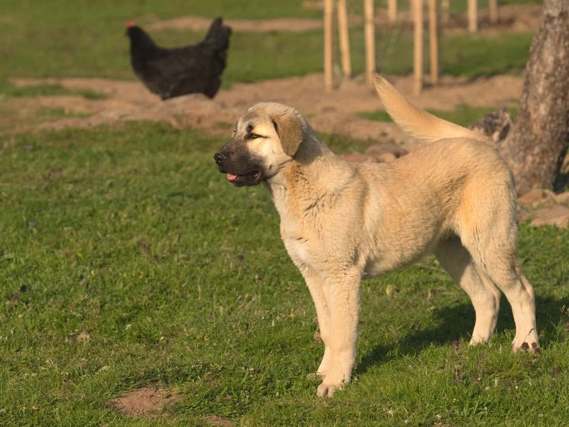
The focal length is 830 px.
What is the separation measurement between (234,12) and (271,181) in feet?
97.2

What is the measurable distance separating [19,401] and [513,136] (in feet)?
23.7

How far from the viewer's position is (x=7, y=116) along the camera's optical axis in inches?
579

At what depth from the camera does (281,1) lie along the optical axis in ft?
125

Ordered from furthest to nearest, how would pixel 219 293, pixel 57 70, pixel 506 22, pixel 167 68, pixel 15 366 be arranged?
pixel 506 22, pixel 57 70, pixel 167 68, pixel 219 293, pixel 15 366

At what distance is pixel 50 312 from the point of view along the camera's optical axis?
732 cm

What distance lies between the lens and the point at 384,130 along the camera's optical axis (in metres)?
12.9

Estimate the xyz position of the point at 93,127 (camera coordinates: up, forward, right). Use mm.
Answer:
(1370, 13287, -3046)

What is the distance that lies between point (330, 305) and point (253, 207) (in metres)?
4.17

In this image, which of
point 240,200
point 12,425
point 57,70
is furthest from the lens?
point 57,70

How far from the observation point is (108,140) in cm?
1259

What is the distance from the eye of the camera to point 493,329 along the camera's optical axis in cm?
672

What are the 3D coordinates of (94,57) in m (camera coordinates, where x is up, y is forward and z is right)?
(4.65, 24.82, -5.65)

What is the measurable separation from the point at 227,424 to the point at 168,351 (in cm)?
127

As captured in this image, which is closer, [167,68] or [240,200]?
[240,200]

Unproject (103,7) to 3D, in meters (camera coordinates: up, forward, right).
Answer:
(8.88, 35.88, -7.78)

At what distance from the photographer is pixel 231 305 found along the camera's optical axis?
24.8ft

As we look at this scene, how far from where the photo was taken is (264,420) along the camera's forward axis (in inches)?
215

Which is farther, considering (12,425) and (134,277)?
(134,277)

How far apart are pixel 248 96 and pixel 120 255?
10.5m

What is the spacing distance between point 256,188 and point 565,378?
5800mm

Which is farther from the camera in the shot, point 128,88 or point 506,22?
point 506,22

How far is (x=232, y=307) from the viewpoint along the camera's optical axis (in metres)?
7.55
